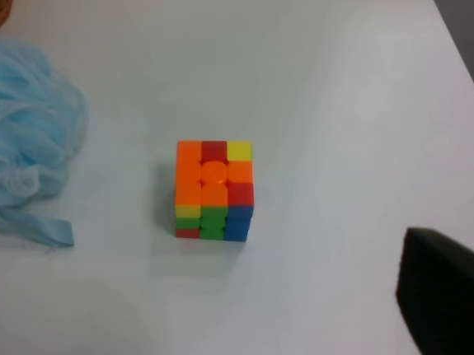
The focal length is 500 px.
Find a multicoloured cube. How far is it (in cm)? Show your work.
Pixel: (214, 193)
Edge pixels: (213, 238), (215, 140)
Size in the image = sqrt((215 - 213)**2 + (238 - 140)**2) = 98 px
True size ~ 6.4 cm
Distance from the camera = focal length * true size / size in the image = 500 * 6.4 / 98 = 32.7 cm
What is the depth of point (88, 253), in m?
0.320
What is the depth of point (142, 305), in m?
0.303
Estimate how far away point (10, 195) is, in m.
0.311
